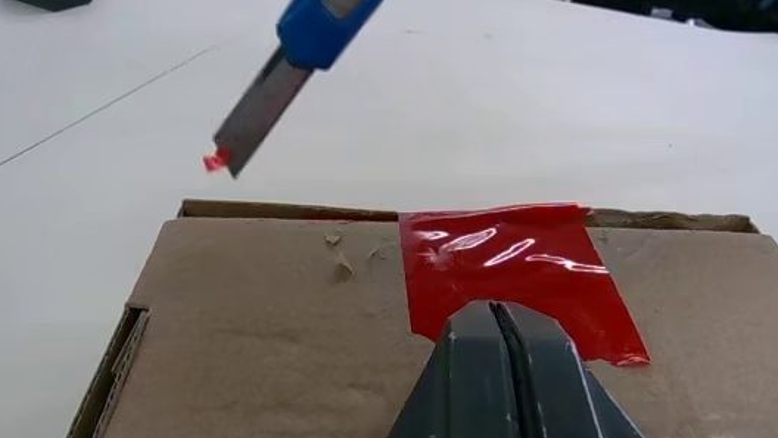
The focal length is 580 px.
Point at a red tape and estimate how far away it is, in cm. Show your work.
Position in the image: (514, 273)
Edge pixels: (405, 284), (613, 284)
Apparent size = 613 - 405 = 208 px
Actual size: about 4.6 cm
Depth = focal length * actual size / apparent size = 580 * 4.6 / 208 = 12.8 cm
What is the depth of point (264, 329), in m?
0.110
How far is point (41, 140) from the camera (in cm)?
24.2
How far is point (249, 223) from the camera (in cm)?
13.5
